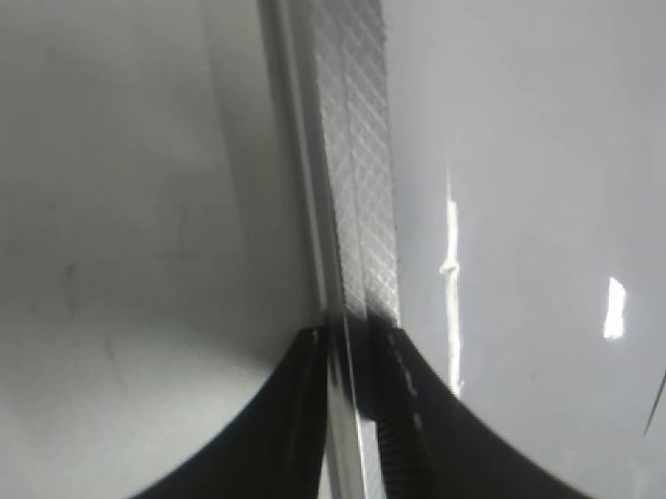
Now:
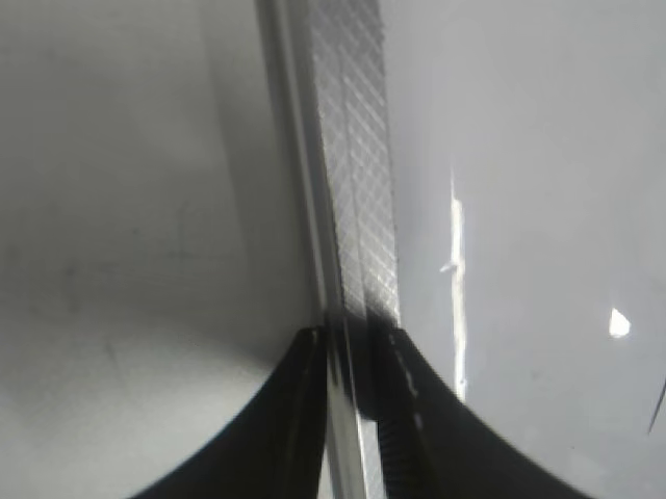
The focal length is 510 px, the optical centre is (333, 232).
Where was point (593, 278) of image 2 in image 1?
[589, 278]
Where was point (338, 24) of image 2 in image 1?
[338, 25]
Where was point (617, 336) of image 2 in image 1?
[614, 337]
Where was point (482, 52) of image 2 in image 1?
[480, 53]
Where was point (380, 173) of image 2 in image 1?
[379, 173]
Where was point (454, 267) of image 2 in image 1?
[451, 268]
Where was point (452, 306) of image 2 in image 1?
[450, 306]
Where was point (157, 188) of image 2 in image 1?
[157, 188]
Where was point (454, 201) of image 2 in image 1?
[450, 203]
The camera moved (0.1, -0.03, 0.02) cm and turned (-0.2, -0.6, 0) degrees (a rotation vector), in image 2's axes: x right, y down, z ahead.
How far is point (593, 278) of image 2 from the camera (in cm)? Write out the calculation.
In image 1: (589, 278)
Lens distortion: small
With the camera's turn undone = (589, 278) rotated by (0.2, 0.6, 0) degrees = (596, 276)
Parallax in x = 596 - 593 = 3 px, too small to triangulate
Depth ~ 15.2 cm
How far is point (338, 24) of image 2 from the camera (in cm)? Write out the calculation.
In image 1: (338, 25)
Lens distortion: small
With the camera's turn undone = (338, 25) rotated by (0.2, 0.6, 0) degrees = (343, 23)
Parallax in x = 343 - 338 = 5 px, too small to triangulate
Depth ~ 9.5 cm
